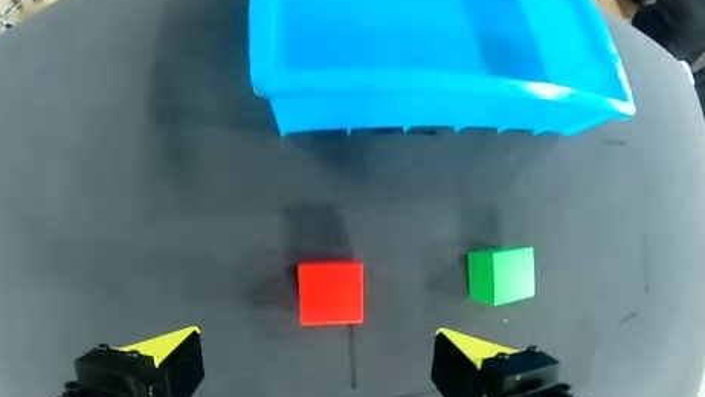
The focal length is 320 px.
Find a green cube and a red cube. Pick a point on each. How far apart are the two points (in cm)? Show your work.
Green cube: pixel (499, 275), depth: about 14.7 cm
Red cube: pixel (331, 292), depth: about 14.5 cm
Difference across the image: about 8.9 cm
Depth difference = 14.7 - 14.5 = 0.2 cm
Straight-line distance = sqrt(difference across the image^2 + depth difference^2) = sqrt(8.9^2 + 0.2^2) = 8.9 cm
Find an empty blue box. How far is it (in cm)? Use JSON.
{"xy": [424, 93], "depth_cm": 12.1}
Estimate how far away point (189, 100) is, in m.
0.179
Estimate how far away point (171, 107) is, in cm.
17.8
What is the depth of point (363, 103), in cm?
13.6
